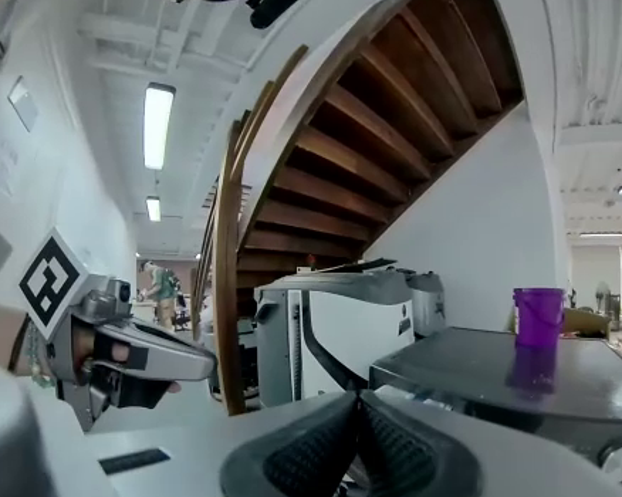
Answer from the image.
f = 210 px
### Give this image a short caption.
Workspace beneath a curving wooden staircase

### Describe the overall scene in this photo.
This is a wide-angle indoor view of a white-walled room with a dark wooden staircase curving upward. Below the stairs are a bulky white and grey machine and a dark, shiny surface with a bucket on it. On the left, a hand holds a gripper-like device with a black-and-white marker, and a person is visible in the background.

### Compute the depth of the point seen at (548, 391) in camera coordinates.
15.9 centimetres

### Camera-to-spot at pixel (401, 175) range?
168.5 centimetres

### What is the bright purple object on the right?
It is a purple plastic bucket or cup-shaped container.

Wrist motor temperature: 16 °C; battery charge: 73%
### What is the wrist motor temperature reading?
16 °C

